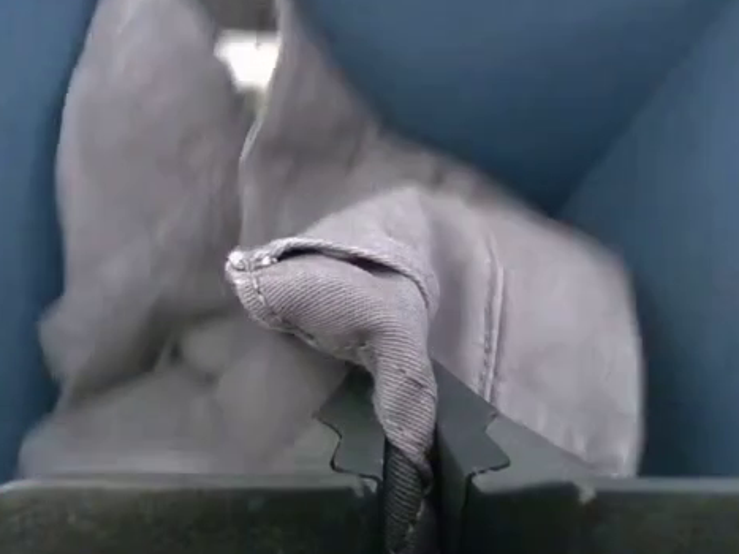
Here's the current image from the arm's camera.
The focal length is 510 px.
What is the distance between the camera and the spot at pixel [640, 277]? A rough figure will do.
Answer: 24 cm.
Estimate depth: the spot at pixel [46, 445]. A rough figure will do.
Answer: 20 cm.
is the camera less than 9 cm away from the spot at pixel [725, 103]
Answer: No.
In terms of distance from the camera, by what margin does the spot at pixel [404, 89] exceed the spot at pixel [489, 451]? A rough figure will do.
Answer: 21 cm.
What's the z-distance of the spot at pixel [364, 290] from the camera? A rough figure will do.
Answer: 10 cm.
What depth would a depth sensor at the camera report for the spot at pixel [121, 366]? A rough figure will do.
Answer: 22 cm.
